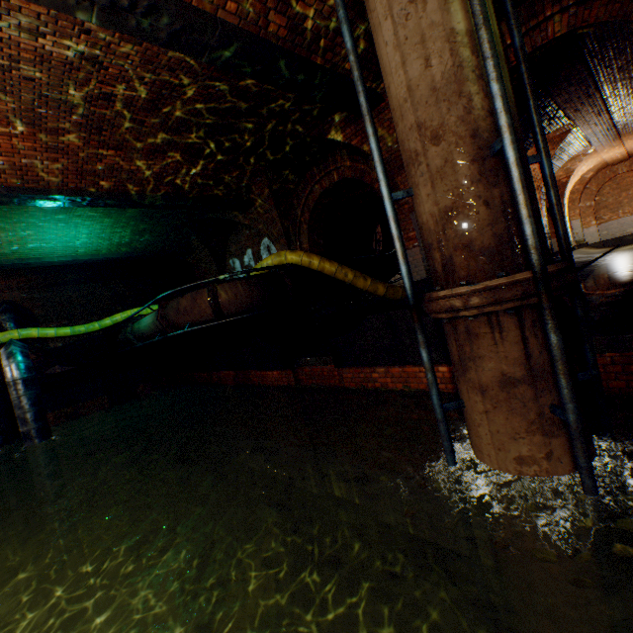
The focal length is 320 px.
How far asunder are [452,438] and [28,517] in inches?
552

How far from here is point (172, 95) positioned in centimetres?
530

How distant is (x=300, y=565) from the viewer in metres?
7.25

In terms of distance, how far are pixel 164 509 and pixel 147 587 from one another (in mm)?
3557

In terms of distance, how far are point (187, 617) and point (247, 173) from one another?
35.0 feet

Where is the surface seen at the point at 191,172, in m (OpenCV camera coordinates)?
(-3.07, -3.53, 7.76)

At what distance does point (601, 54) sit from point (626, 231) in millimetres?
17481

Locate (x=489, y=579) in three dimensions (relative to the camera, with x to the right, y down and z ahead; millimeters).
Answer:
(2825, 4298, 5180)

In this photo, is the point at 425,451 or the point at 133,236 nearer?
the point at 425,451

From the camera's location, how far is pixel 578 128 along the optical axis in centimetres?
1108

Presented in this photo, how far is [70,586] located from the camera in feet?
29.8

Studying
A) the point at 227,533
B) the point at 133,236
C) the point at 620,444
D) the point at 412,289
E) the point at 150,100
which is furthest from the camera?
the point at 133,236

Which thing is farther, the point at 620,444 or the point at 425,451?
the point at 425,451

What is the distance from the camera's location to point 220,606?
7027 millimetres

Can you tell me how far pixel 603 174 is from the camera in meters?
19.1

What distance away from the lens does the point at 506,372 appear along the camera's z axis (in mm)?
2688

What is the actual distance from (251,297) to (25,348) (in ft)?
25.5

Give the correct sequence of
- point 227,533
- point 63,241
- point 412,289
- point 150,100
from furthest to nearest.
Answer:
point 63,241, point 227,533, point 150,100, point 412,289

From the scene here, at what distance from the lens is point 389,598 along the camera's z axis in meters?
5.77

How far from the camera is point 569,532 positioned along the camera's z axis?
2660 millimetres

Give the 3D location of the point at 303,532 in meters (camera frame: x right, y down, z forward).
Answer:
(-0.34, 5.46, 7.99)

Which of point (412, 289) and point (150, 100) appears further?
point (150, 100)

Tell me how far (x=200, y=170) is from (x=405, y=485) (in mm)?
8510
